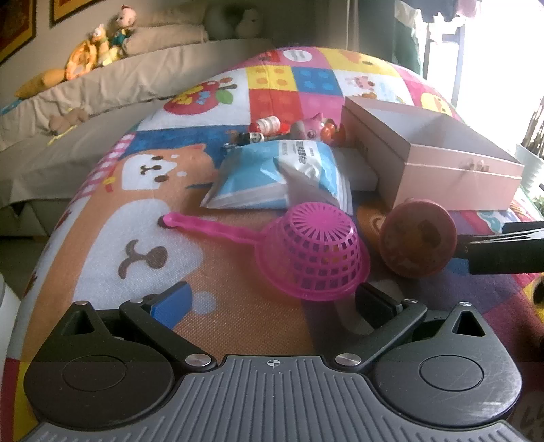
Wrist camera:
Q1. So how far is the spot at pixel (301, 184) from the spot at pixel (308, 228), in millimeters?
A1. ~59 millimeters

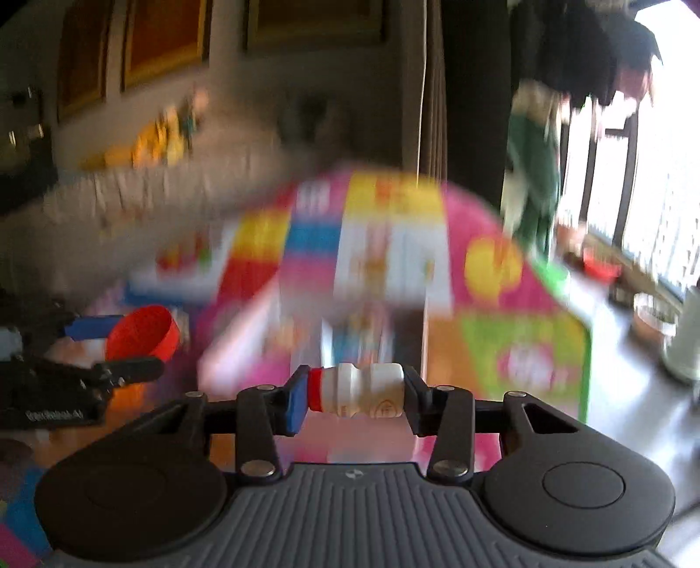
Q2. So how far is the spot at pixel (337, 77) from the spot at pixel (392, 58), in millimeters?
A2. ~263 millimeters

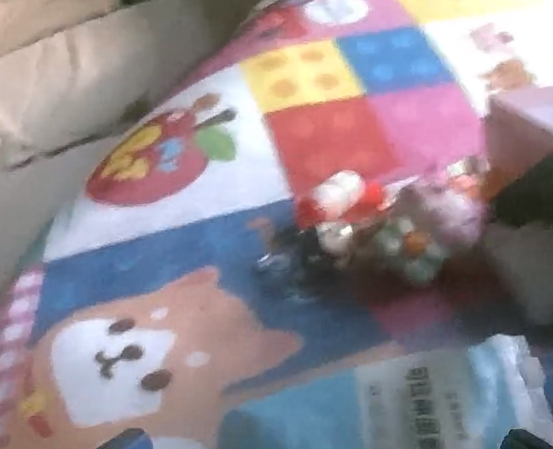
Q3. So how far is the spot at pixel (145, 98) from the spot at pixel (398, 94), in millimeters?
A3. ~826 millimeters

